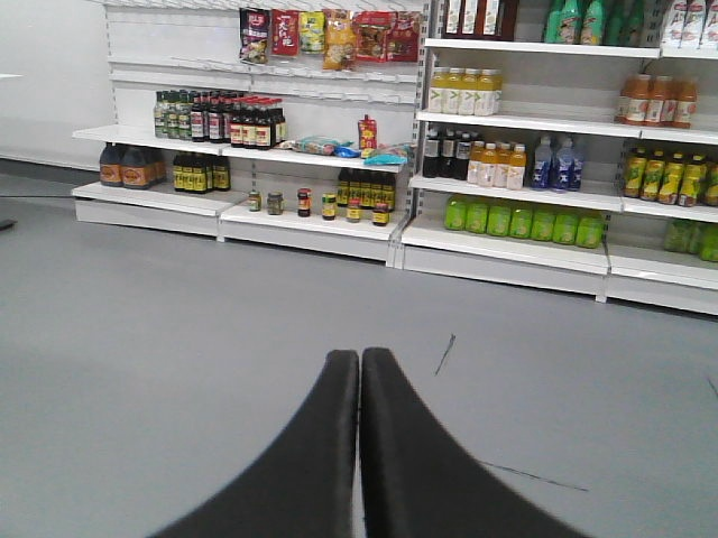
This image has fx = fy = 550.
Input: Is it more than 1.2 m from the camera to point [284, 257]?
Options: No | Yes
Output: Yes
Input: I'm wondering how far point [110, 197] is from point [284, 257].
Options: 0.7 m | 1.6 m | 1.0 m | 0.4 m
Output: 1.0 m
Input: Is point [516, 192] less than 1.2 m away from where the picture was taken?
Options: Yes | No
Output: No
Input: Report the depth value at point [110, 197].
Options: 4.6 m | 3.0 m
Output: 3.0 m
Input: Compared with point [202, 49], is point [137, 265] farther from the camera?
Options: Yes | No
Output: No
